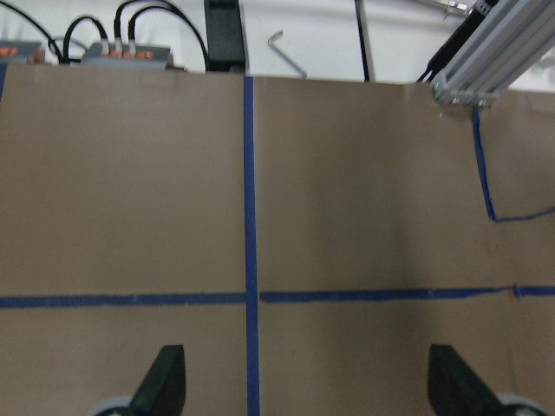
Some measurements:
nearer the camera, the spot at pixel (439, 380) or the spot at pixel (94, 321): spot at pixel (439, 380)
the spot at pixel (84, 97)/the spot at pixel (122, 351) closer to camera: spot at pixel (122, 351)
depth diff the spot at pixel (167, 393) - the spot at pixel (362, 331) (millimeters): -233
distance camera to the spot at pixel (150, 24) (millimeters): 499
